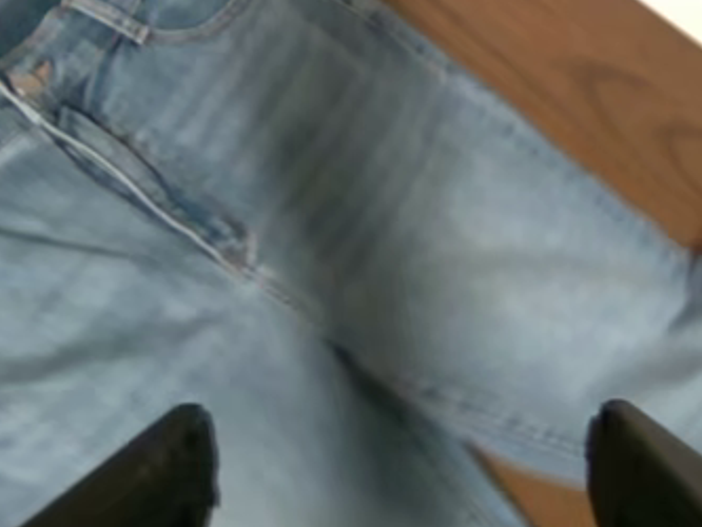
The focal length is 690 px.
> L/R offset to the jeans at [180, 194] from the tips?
13.8 centimetres to the left
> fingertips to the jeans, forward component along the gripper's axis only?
about 30.9 centimetres
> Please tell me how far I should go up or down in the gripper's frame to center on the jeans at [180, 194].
11.3 centimetres down
